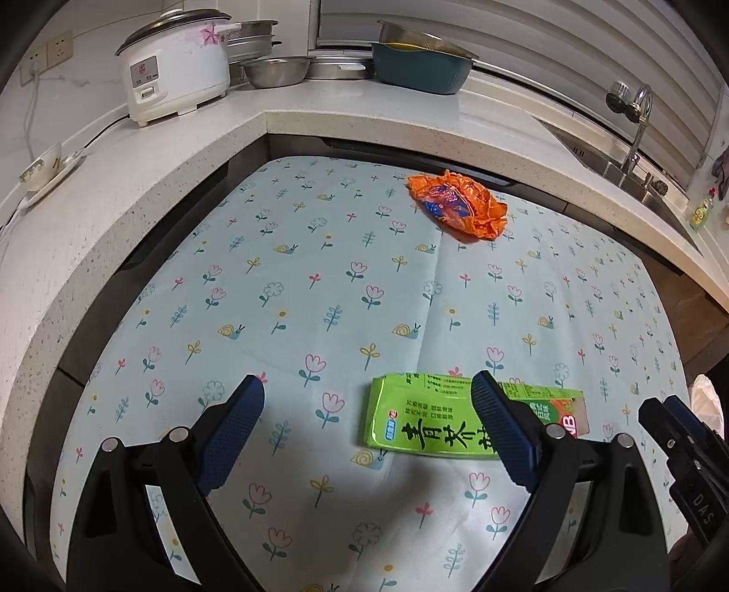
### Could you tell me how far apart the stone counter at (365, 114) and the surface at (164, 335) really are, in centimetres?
approximately 36.3 centimetres

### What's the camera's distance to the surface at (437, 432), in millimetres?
approximately 141 millimetres

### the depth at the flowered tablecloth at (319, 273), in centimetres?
approximately 24.0 centimetres

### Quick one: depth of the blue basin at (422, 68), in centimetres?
approximately 47.0 centimetres

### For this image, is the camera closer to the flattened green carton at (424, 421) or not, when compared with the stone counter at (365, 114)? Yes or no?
yes

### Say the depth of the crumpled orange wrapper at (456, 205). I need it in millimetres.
approximately 295 millimetres

